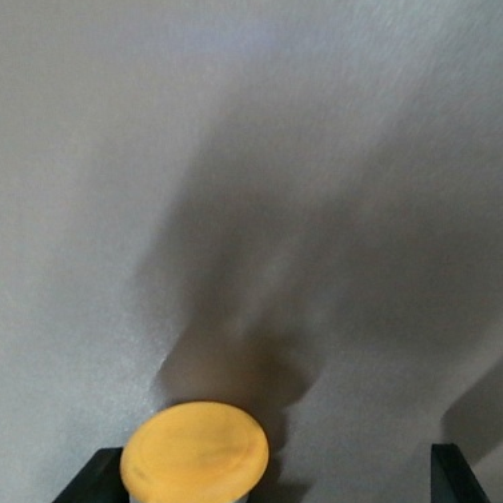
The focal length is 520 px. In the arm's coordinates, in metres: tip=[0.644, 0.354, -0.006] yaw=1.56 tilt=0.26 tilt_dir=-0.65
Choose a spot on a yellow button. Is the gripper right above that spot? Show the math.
Yellow button: pixel (199, 452)
Spot straight below the gripper: (279, 455)
Error right in the image ~ -0.014 m
Error up in the image ~ 0.022 m
Image right, in the arm's axes = (cos(yaw), sin(yaw)) = (cos(1.56), sin(1.56)) = (0.011, 1.000)
Image up, in the arm's axes = (-sin(yaw), cos(yaw)) = (-1.000, 0.011)
Move = error right * image right + error up * image up = -0.014 * (0.011, 1.000) + 0.022 * (-1.000, 0.011) = (-0.022, -0.014) m
Target = tip + move = (0.644, 0.354) + (-0.022, -0.014) = (0.622, 0.340) m
Length of the move = sqrt((-0.022)**2 + (-0.014)**2) = 0.026 m
Lined up (within 0.02 m)? 0.026 >= 0.02, so no
